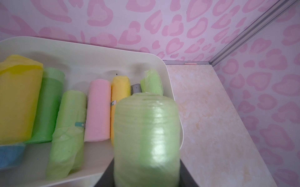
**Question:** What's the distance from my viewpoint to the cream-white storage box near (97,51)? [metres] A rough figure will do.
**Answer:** 0.26 metres.

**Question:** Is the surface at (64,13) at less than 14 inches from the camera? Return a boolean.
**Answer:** True

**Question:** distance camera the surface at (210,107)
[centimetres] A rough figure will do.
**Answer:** 41 centimetres.

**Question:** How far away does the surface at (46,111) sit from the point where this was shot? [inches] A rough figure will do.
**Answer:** 8 inches.

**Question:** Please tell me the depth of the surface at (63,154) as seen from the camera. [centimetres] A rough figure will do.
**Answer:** 18 centimetres.

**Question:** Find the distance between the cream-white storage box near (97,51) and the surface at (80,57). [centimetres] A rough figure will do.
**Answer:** 5 centimetres.

